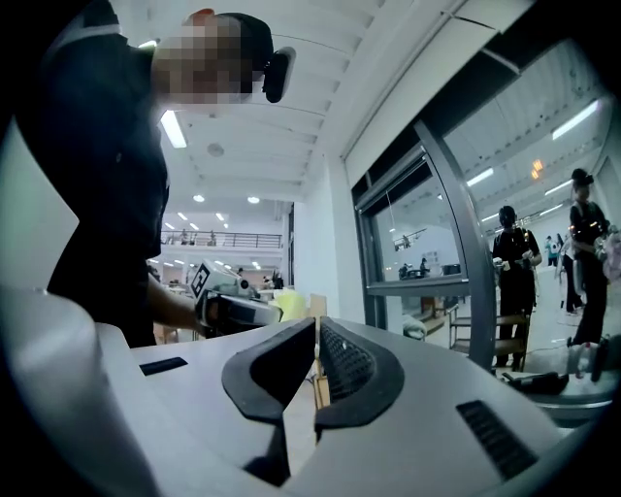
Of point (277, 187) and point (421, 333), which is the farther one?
point (277, 187)

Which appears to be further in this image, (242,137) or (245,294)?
(242,137)

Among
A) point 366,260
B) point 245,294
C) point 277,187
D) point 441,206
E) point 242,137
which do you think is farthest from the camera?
point 277,187

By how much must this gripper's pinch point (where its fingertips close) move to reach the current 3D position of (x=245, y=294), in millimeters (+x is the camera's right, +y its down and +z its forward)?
(-122, 35, 140)

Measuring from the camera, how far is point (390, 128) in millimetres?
859

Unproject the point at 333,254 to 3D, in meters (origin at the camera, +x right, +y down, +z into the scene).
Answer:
(0.154, 0.077, 1.335)

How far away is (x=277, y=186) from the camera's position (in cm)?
246.0

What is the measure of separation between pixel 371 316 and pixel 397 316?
330 mm

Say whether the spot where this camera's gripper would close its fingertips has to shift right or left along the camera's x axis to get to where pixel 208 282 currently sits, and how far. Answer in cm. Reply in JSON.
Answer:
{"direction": "left", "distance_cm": 16.6}

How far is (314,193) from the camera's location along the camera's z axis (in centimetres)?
194.4

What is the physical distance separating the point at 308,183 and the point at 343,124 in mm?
1181

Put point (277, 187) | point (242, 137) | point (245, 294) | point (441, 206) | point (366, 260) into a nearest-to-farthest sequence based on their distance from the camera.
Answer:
point (245, 294)
point (441, 206)
point (366, 260)
point (242, 137)
point (277, 187)

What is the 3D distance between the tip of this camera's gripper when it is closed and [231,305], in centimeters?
14.8

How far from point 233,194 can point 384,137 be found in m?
2.344

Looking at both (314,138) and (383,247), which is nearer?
(383,247)

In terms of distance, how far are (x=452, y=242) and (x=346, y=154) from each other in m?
1.415

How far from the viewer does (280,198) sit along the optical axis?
251.1cm

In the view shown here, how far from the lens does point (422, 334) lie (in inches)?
52.35

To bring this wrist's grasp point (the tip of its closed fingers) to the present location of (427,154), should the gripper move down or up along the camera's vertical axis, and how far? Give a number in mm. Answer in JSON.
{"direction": "up", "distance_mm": 604}

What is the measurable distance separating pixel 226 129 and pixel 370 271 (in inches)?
89.94

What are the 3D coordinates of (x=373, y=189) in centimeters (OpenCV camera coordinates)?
(48.7, -48.8, 117.3)

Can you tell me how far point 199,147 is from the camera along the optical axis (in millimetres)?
1460

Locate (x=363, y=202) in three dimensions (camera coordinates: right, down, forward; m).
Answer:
(0.441, -0.416, 1.318)

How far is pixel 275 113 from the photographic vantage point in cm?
125.7

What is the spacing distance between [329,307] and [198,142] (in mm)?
2607

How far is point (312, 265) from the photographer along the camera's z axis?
76.75 inches

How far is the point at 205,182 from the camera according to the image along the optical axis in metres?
2.085
